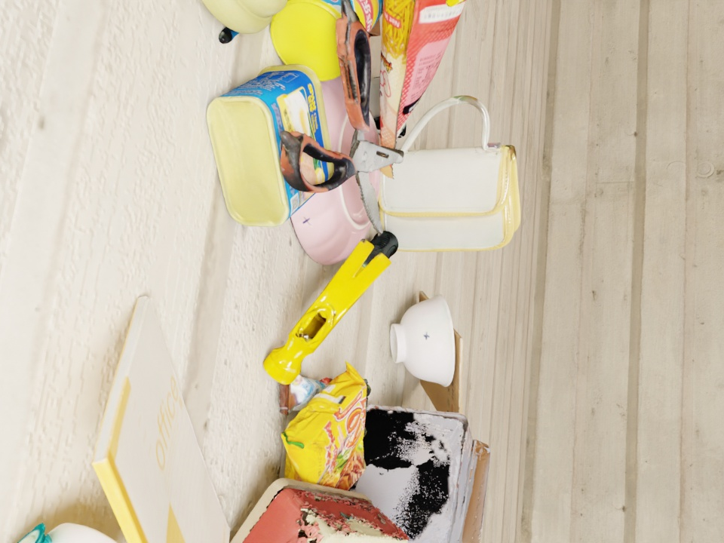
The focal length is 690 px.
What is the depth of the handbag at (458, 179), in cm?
80.2
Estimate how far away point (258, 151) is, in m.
0.487
